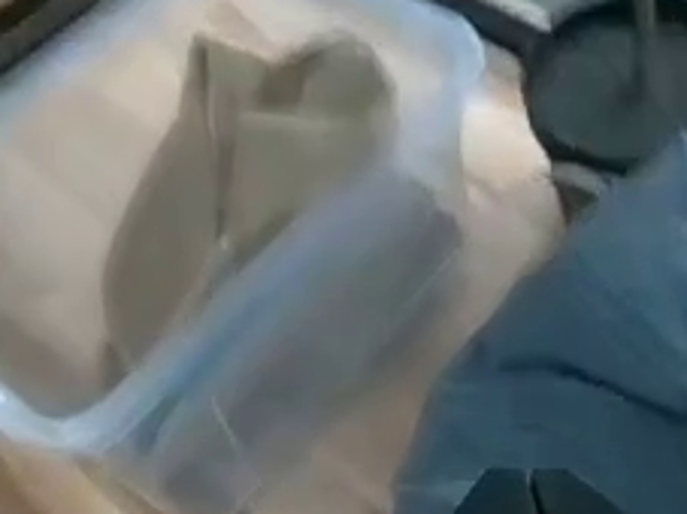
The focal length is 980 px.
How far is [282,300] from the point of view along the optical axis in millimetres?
400

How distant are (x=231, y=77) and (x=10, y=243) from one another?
0.766ft

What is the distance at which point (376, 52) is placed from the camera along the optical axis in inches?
19.39

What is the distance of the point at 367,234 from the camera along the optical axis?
42.6 centimetres

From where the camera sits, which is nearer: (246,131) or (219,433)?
(246,131)

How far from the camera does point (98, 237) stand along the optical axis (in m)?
0.621

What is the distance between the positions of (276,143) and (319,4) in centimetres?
14.5

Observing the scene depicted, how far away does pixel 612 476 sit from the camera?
0.316m

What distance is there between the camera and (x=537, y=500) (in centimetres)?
9.2

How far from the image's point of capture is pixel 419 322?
0.530 meters

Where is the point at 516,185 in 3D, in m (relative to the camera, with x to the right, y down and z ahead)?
(0.102, -0.041, 0.573)

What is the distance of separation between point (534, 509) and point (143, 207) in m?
0.467

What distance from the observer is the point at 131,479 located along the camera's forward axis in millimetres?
507

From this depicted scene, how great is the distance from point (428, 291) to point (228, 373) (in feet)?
0.543

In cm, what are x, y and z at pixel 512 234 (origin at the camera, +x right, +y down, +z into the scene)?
(9.7, -1.2, 55.2)

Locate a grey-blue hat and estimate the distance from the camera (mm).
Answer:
(658,382), 302 mm

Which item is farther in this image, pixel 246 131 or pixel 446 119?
pixel 446 119

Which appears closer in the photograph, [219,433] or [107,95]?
[219,433]
